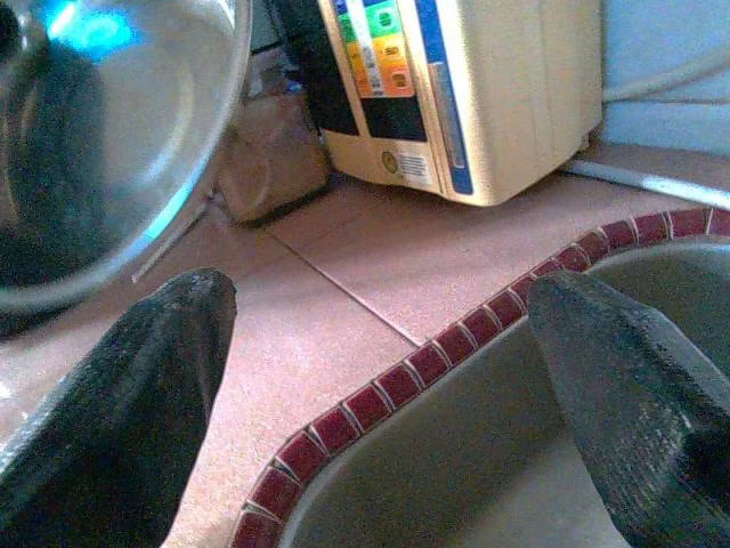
The camera sees the spot at pixel (580, 530) at a depth of 11.4 inches.
The camera sees the spot at pixel (424, 174) at a depth of 13.6 inches.
The camera sees the spot at pixel (303, 470) at a depth of 8.4 inches.
